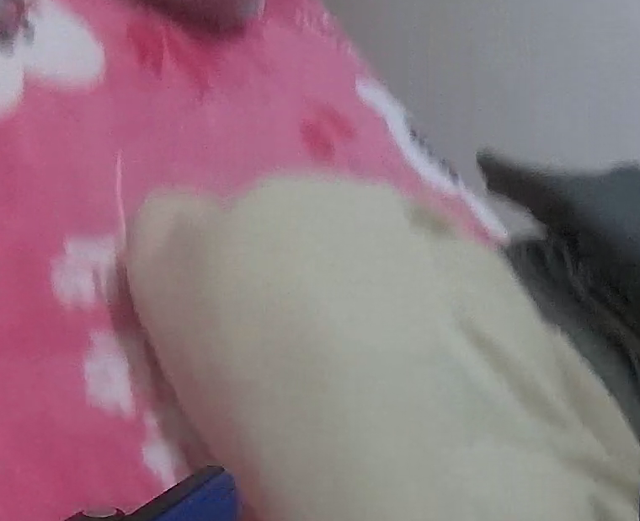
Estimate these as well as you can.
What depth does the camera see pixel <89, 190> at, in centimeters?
Its depth is about 29.9 cm.

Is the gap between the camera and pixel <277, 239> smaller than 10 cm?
Nope.

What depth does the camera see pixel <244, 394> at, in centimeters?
It's about 20.7 cm away.

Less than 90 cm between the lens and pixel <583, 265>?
Yep.

